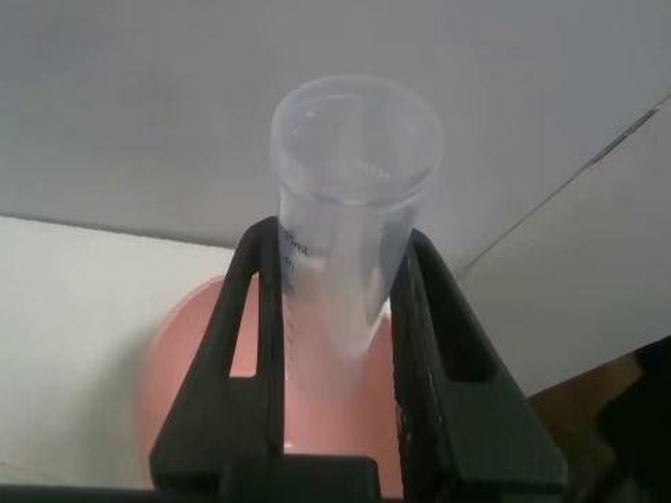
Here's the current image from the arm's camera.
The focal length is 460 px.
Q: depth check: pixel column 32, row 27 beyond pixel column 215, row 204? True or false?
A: False.
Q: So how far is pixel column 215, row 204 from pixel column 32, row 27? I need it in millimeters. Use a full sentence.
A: The distance from pixel column 215, row 204 to pixel column 32, row 27 is 136 mm.
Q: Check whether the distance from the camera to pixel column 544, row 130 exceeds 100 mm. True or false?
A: True.
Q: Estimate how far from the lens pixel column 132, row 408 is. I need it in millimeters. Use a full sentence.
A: Along the camera's viewing axis, pixel column 132, row 408 is 240 mm out.
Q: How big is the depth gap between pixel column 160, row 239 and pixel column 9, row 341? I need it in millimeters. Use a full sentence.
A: Compared with pixel column 9, row 341, pixel column 160, row 239 is farther from the lens by 75 mm.
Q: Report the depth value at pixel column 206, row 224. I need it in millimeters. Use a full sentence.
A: From the look of it, pixel column 206, row 224 is 305 mm from the camera.
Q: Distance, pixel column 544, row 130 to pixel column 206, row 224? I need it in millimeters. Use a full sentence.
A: The Euclidean distance from pixel column 544, row 130 to pixel column 206, row 224 measures 220 mm.
